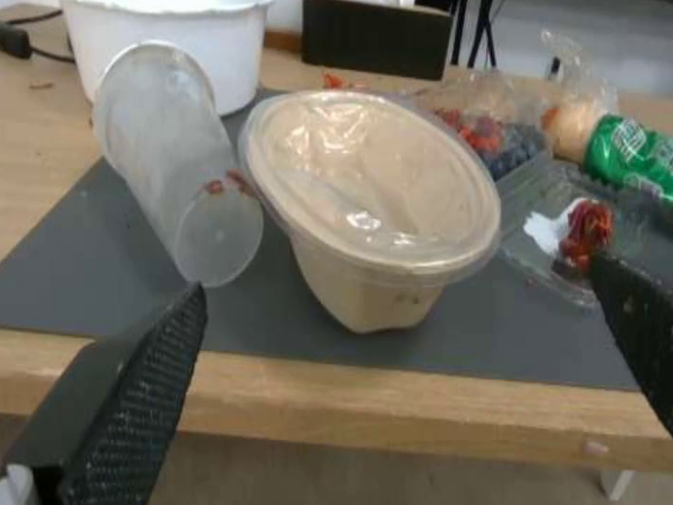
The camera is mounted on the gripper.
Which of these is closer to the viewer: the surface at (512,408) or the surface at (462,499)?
the surface at (512,408)
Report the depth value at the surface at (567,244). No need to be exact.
37 centimetres
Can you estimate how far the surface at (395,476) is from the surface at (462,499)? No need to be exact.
17 centimetres
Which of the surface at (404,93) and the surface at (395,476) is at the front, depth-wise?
the surface at (404,93)
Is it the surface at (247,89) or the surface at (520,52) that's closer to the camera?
the surface at (247,89)
